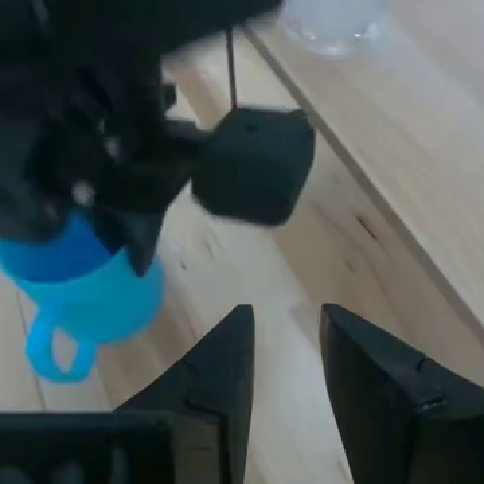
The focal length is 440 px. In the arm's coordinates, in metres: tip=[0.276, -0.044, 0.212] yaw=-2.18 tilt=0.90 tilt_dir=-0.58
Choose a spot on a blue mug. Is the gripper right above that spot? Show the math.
Blue mug: at (98, 301)
Going straight down, the gripper lands at: (270, 438)
Gap right in the image ≈ -0.098 m
Gap up in the image ≈ 0.058 m
Image right, in the arm's axes = (cos(yaw), sin(yaw)) = (cos(-2.18), sin(-2.18)) = (-0.572, -0.820)
Image up, in the arm's axes = (-sin(yaw), cos(yaw)) = (0.820, -0.572)
Move = gap right × image right + gap up × image up = -0.098 × (-0.572, -0.820) + 0.058 × (0.820, -0.572) = (0.104, 0.047) m
Target = tip + move = (0.276, -0.044) + (0.104, 0.047) = (0.380, 0.003) m
Distance to move = √(0.104² + 0.047²) = 0.114 m
Lined up (within 0.02 m)? 0.114 ≥ 0.02, so no
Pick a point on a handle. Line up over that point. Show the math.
Handle: at (38, 343)
Going straight down, the gripper lands at: (270, 438)
Gap right in the image ≈ -0.120 m
Gap up in the image ≈ 0.029 m
Image right, in the arm's axes = (cos(yaw), sin(yaw)) = (cos(-2.18), sin(-2.18)) = (-0.572, -0.820)
Image up, in the arm's axes = (-sin(yaw), cos(yaw)) = (0.820, -0.572)
Move = gap right × image right + gap up × image up = -0.120 × (-0.572, -0.820) + 0.029 × (0.820, -0.572) = (0.092, 0.082) m
Target = tip + move = (0.276, -0.044) + (0.092, 0.082) = (0.368, 0.038) m
Distance to move = √(0.092² + 0.082²) = 0.123 m
Lined up already (within 0.02 m)? 0.123 ≥ 0.02, so no
